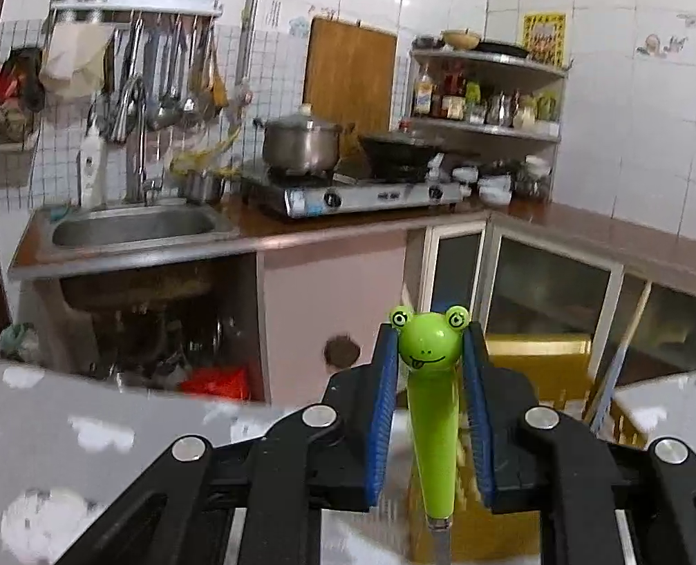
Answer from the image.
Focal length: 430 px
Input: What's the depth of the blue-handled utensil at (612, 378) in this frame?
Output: 27.8cm
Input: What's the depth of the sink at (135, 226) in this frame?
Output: 104.5cm
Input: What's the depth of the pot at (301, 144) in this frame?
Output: 121.0cm
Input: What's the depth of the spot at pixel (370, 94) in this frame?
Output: 169.2cm
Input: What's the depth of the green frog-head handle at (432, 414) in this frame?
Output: 12.5cm
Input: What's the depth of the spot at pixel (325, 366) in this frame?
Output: 137.7cm
